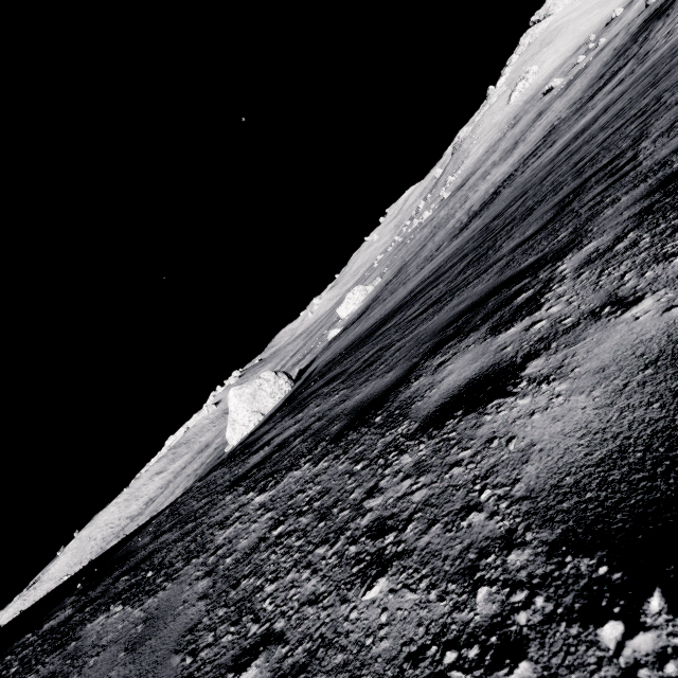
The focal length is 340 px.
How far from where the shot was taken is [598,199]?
152 inches

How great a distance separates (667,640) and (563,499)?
36cm

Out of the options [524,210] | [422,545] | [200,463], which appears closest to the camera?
[422,545]

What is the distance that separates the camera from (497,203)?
18.2 m

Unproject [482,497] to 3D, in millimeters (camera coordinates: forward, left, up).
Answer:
(1142, -483, -533)

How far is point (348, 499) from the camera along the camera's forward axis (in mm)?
1770

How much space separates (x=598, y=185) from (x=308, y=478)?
5.56 metres

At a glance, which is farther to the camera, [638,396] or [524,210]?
[524,210]

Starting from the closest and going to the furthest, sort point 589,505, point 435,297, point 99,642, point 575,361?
point 589,505, point 575,361, point 99,642, point 435,297

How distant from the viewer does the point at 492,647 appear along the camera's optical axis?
2.47 ft

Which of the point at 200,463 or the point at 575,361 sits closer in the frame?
the point at 575,361

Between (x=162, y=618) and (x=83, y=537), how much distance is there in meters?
99.9

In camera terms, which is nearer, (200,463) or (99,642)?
(99,642)

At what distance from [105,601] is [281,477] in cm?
203

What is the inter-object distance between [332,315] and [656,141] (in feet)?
248

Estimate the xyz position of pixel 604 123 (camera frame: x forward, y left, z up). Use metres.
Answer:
(11.16, -8.73, 7.09)

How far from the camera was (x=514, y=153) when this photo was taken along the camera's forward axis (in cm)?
3744

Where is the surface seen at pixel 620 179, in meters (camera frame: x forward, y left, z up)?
(4.00, -3.32, 1.88)

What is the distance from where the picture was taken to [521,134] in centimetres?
4484

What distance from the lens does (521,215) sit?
8250 mm

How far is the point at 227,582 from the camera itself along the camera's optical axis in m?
1.93

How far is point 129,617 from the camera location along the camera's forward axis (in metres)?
2.37

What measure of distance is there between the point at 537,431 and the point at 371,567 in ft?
2.55
